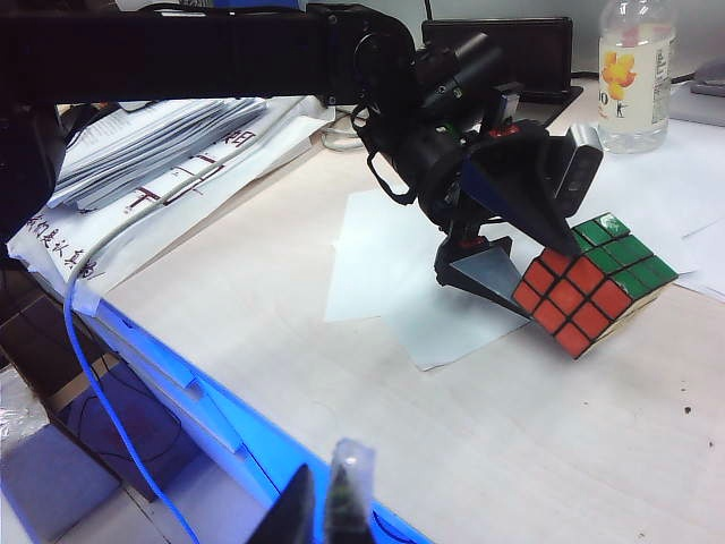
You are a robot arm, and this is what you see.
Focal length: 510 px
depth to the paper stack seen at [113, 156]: 70.0 centimetres.
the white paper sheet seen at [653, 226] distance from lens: 43.9 centimetres.
